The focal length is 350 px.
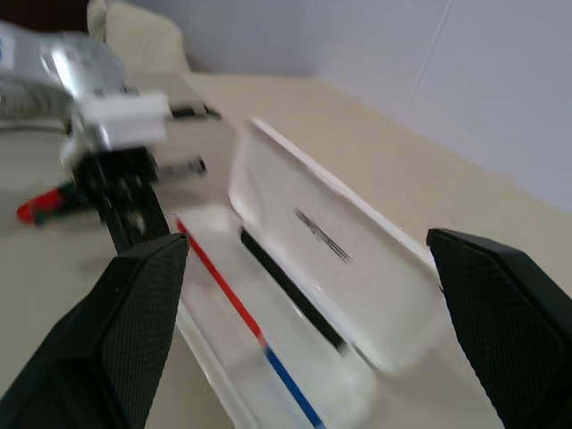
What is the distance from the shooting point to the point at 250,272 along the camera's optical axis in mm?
305

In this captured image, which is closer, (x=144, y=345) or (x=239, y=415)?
(x=144, y=345)

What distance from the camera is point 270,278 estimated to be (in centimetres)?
30.4

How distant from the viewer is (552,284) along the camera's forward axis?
0.218 feet

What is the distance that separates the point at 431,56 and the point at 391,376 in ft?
2.241

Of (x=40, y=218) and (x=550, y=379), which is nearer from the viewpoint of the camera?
(x=550, y=379)

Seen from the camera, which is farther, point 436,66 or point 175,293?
point 436,66

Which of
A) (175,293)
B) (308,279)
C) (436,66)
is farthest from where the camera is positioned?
(436,66)

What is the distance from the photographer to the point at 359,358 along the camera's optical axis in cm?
25.3

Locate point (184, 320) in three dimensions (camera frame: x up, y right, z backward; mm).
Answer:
(-71, -63, -232)

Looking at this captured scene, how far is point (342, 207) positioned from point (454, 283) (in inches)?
6.03

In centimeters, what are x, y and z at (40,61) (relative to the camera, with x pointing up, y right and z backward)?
(10.0, -15.7, -22.7)

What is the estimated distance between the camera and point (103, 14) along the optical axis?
98.7 cm

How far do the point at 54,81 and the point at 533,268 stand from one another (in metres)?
0.273

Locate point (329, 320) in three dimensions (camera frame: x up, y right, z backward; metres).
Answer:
(-0.081, 0.037, -0.267)

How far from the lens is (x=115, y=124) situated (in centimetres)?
21.7

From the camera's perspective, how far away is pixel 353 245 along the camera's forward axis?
0.241 meters

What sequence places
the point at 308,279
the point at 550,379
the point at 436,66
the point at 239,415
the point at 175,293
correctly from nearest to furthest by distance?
1. the point at 550,379
2. the point at 175,293
3. the point at 239,415
4. the point at 308,279
5. the point at 436,66

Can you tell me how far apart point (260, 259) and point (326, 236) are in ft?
0.264

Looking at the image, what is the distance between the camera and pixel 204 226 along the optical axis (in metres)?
0.333

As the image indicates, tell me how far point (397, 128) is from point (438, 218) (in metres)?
0.348

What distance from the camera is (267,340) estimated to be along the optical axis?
24.9 centimetres

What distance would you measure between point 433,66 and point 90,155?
70.5cm
